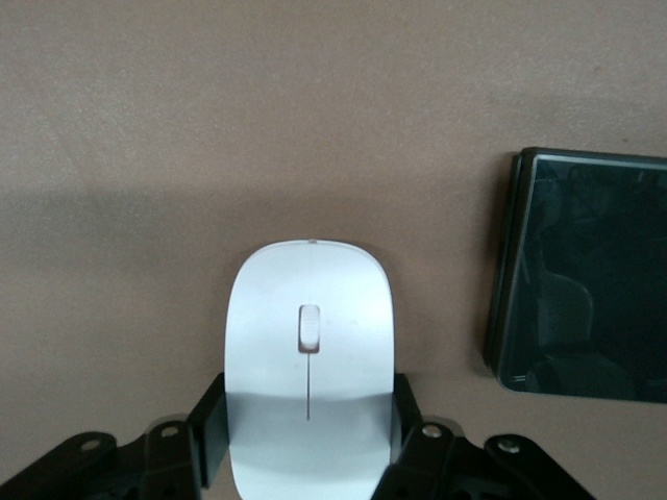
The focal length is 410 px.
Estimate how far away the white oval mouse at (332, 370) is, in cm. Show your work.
True size ~ 5.7 cm
Edges: (225, 370), (393, 370)
Apparent size = 393 - 225 = 168 px
Distance = focal length * true size / apparent size = 410 * 5.7 / 168 = 13.9 cm
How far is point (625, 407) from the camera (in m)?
0.155
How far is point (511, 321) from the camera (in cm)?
13.5
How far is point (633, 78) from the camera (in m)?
0.131
